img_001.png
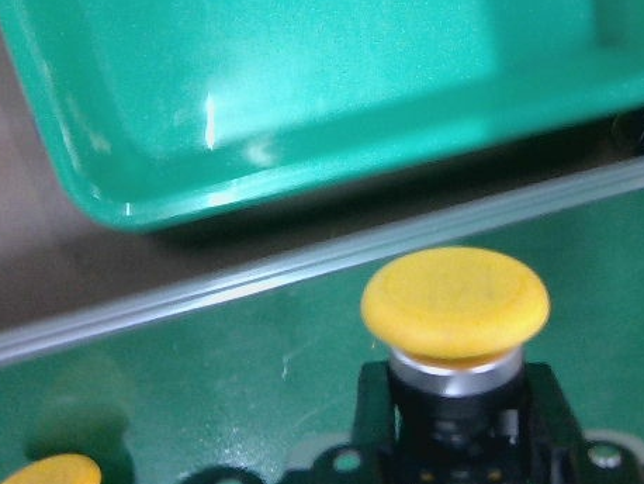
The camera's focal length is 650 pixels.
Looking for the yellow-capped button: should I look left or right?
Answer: right
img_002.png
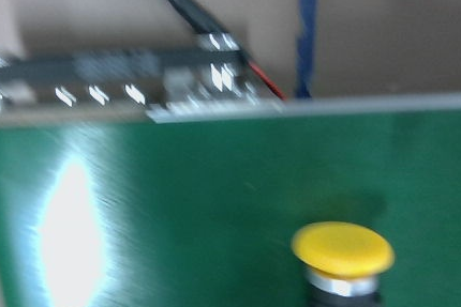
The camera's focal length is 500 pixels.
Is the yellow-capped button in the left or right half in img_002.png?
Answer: right
